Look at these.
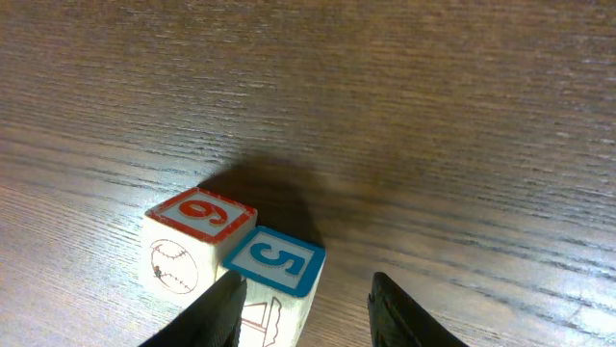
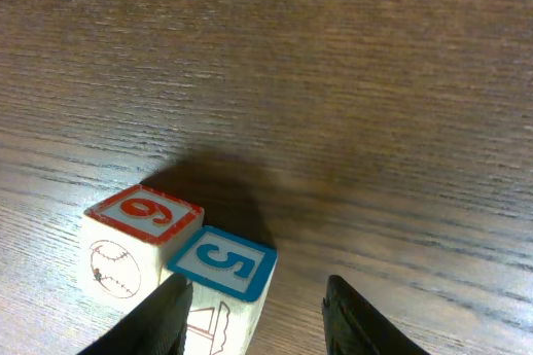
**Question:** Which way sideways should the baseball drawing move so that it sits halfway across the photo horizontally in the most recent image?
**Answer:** right

